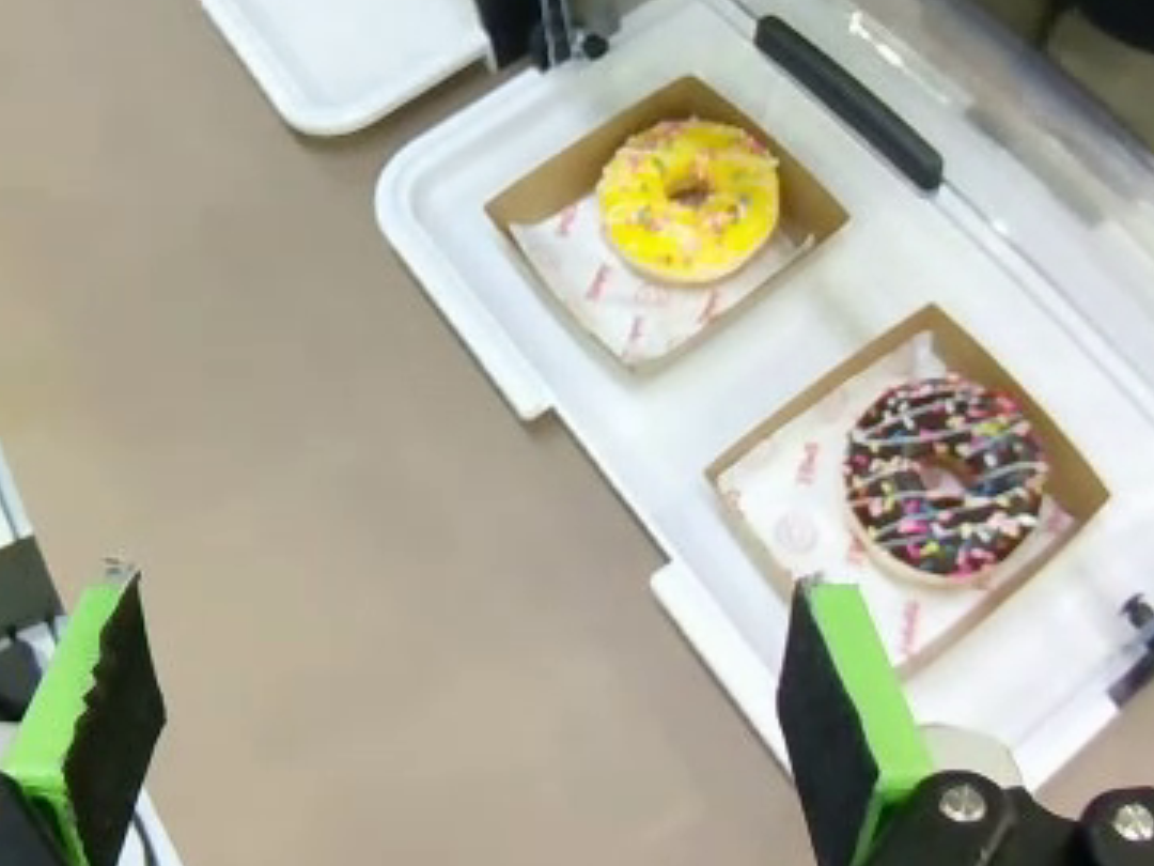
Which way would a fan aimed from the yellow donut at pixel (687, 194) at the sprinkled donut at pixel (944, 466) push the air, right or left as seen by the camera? right
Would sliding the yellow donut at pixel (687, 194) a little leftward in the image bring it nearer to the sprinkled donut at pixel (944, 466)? no
